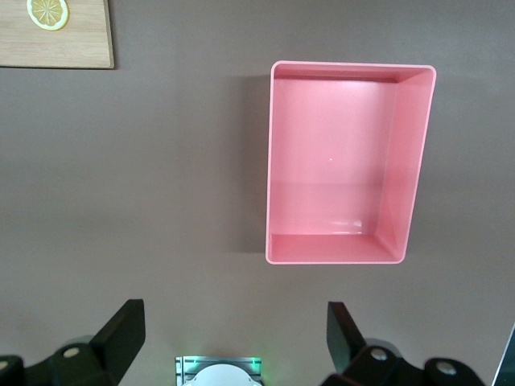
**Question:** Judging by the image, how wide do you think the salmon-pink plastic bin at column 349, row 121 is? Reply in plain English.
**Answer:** Width-wise, the salmon-pink plastic bin at column 349, row 121 comes in at 25.2 centimeters.

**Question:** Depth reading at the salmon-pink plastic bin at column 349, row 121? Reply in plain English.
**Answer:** The salmon-pink plastic bin at column 349, row 121 has a depth from the camera of 56.1 centimeters.

